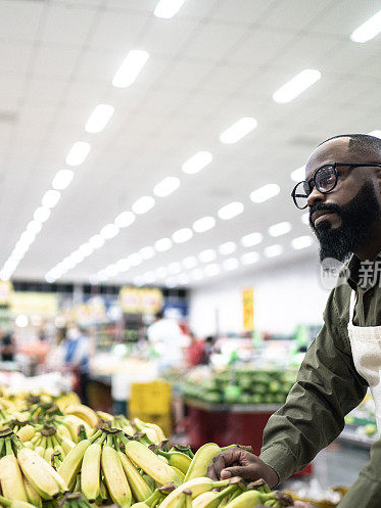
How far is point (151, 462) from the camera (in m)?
1.537
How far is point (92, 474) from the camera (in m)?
1.452
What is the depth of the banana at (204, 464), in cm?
156.1
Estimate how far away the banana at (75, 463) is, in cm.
153.4
